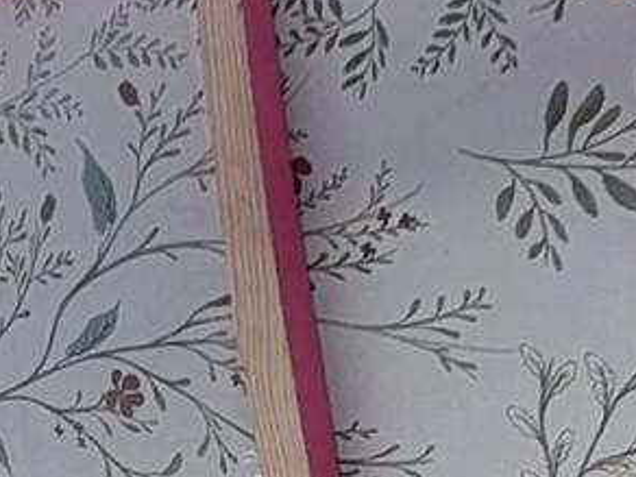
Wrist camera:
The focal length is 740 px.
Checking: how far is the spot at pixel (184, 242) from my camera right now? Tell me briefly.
Depth: 22.4 cm.
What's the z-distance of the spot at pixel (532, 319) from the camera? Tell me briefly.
About 18.3 cm.
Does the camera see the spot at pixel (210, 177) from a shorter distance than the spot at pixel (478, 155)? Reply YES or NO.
NO
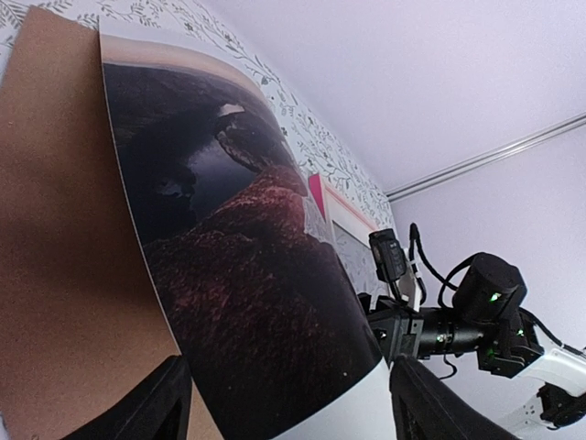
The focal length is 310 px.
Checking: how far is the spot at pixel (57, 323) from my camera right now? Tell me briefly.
Depth: 13.0 cm.
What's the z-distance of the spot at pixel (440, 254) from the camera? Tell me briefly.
About 88.7 cm.
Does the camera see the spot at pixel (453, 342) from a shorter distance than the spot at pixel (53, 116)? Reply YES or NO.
NO
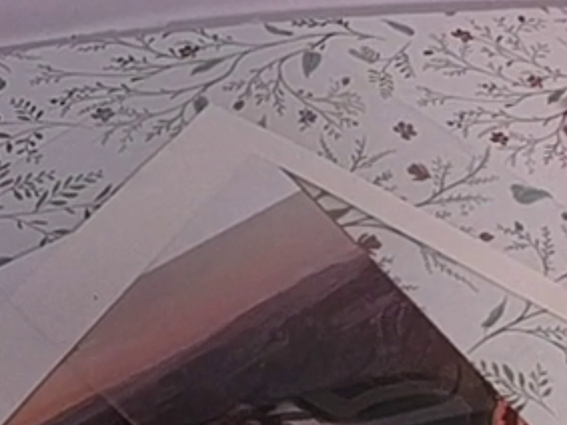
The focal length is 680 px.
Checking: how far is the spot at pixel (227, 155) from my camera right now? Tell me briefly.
Depth: 44.3 cm.
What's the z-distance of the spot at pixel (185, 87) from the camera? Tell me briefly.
About 48.5 cm.
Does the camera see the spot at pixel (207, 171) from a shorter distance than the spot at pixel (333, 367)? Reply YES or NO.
NO
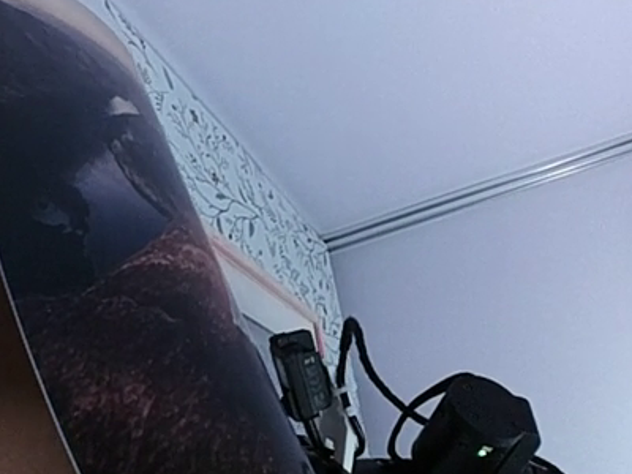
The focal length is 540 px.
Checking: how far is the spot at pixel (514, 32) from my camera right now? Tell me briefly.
Depth: 66.2 cm.
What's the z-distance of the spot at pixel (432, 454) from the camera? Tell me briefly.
About 31.7 cm.
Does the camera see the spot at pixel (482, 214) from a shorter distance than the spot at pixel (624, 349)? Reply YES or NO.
NO
